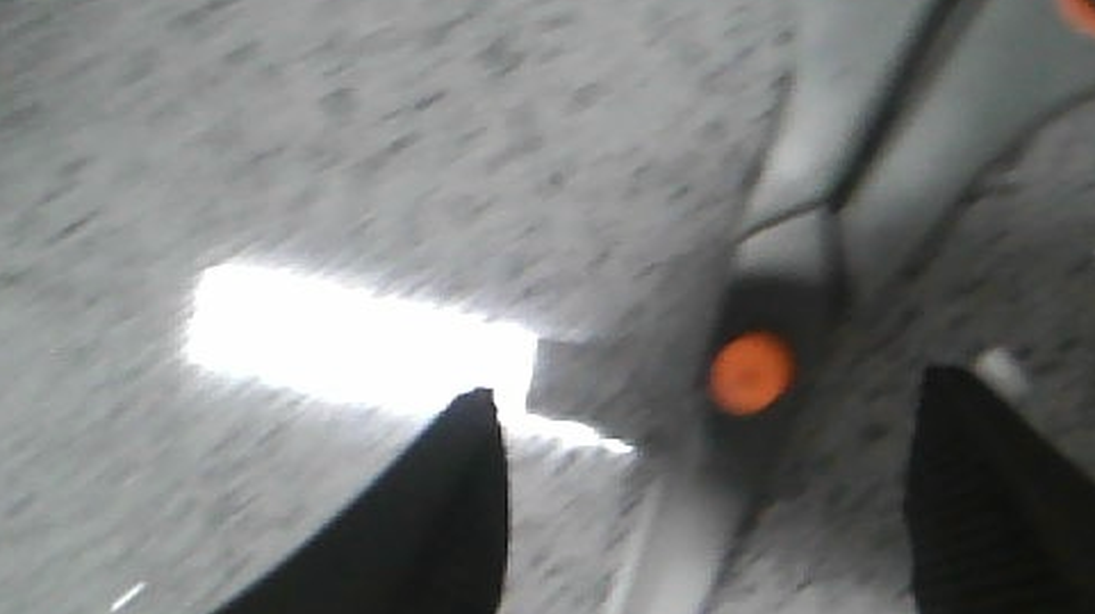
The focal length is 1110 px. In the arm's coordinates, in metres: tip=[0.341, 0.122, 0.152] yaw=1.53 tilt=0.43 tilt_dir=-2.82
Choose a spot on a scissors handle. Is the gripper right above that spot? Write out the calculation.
Scissors handle: at (1041, 46)
Spot straight below the gripper: (762, 398)
Gap right in the image ≈ 0.039 m
Gap up in the image ≈ 0.046 m
Image right, in the arm's axes = (cos(yaw), sin(yaw)) = (cos(1.53), sin(1.53)) = (0.041, 0.999)
Image up, in the arm's axes = (-sin(yaw), cos(yaw)) = (-0.999, 0.041)
Move = gap right · image right + gap up · image up = 0.039 · (0.041, 0.999) + 0.046 · (-0.999, 0.041) = (-0.044, 0.041) m
Goal = tip + move = (0.341, 0.122) + (-0.044, 0.041) = (0.297, 0.163) m
Length of the move = √((-0.044)² + 0.041²) = 0.060 m
Lined up (within 0.02 m)? 0.060 ≥ 0.02, so no
